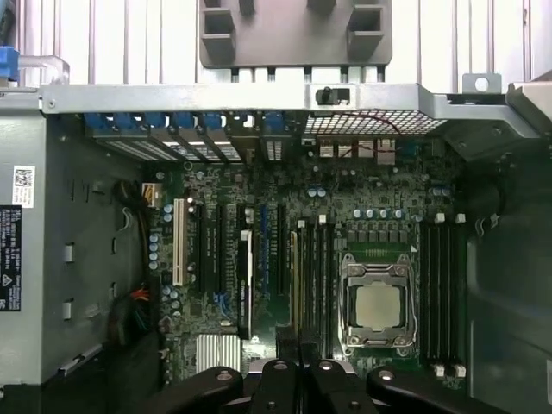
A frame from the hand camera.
Any idea how far the motherboard at x=336, y=246 is from the CPU socket at x=376, y=304?
0.068 m
width of the CPU socket?
0.073 m
Find the distance between the motherboard and the camera.
0.345 m
